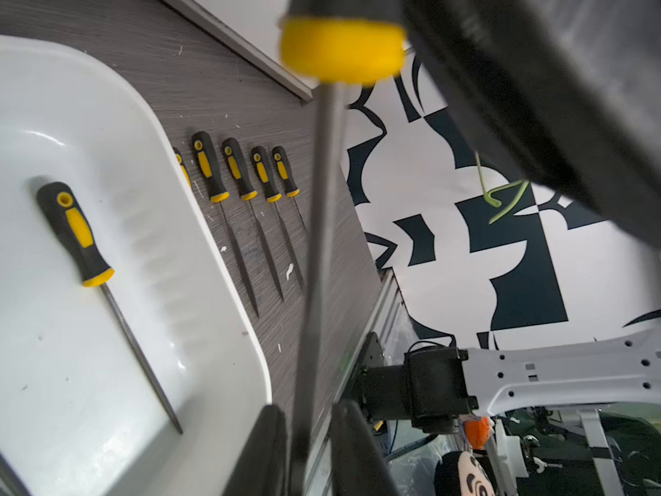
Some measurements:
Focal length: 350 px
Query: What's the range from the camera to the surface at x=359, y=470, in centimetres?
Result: ~7.0 cm
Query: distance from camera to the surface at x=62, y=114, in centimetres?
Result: ~18.1 cm
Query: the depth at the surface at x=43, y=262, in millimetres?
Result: ~184 mm
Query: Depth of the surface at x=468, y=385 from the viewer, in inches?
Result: ~15.9 in
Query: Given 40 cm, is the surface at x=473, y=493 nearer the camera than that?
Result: No
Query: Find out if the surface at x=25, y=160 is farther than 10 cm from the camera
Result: Yes
